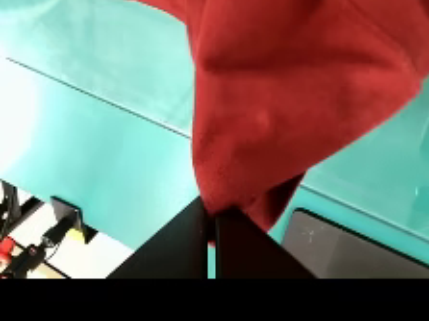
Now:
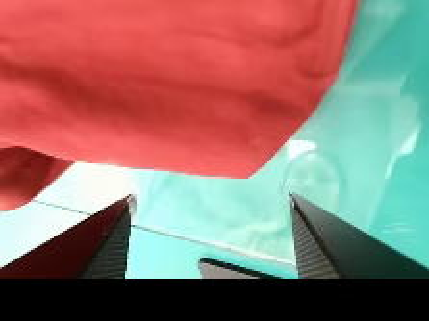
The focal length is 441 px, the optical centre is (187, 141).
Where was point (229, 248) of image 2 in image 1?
[346, 206]
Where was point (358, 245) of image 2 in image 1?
on the gripper
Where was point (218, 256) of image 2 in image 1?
[327, 211]
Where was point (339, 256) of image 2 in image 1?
on the gripper
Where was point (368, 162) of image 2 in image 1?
out of view
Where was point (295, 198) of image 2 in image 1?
on the gripper
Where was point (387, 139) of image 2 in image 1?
out of view
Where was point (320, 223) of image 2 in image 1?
on the gripper
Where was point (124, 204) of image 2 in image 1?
on the gripper
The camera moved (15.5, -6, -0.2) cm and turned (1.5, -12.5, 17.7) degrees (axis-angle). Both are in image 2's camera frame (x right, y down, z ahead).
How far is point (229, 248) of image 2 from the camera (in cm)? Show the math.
Same point in image 1: (346, 206)
Lens distortion: small
Corrected for the turn = (346, 206) rotated by (-1.5, 12.5, -17.7) degrees = (482, 152)
Shift in x = 482 - 229 = 253 px
Pixels from centre = 482 - 187 = 295 px
Depth = (focal length · move right - pixels from centre · move ahead) / shift = (441 · 15.5 - 295 · (-0.2)) / 253 = (6835.5 - (-59)) / 253 = 6894.5 / 253 = 27.3 cm
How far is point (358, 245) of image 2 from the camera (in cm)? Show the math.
Same point in image 1: it moves with the camera, so can't triangulate
Estimated depth ≈ 11.9 cm
